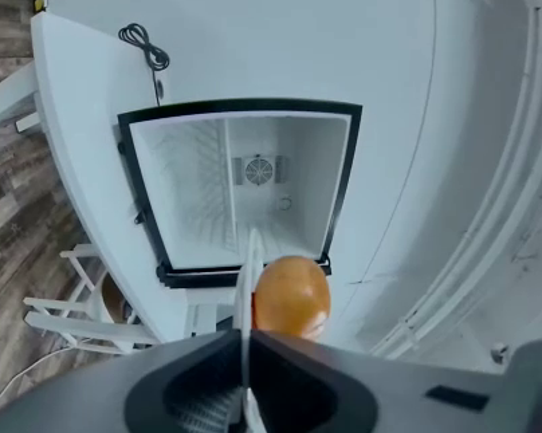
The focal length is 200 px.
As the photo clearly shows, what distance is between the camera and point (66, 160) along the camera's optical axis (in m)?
0.201

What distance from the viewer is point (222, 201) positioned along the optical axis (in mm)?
648

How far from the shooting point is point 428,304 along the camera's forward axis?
1.583m

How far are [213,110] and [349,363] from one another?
0.376m

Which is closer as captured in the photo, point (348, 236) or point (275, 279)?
point (275, 279)

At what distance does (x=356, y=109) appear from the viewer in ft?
1.197

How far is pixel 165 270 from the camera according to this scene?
19.15 inches

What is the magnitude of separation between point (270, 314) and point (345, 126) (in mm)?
375

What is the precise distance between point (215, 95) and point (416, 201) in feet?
4.948

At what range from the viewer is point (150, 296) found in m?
0.430

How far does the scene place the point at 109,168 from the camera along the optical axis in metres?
0.303

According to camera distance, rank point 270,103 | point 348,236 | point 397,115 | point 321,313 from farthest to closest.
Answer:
point 348,236, point 397,115, point 270,103, point 321,313

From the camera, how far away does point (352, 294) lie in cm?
193.3

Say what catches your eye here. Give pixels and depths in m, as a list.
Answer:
- open fridge (240, 191): 0.637 m

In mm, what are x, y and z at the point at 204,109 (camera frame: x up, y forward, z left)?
(188, 320, 110)

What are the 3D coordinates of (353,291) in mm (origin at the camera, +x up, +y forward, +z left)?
(-738, 1904, -839)

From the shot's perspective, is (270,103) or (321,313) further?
(270,103)

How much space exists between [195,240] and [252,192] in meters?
0.238
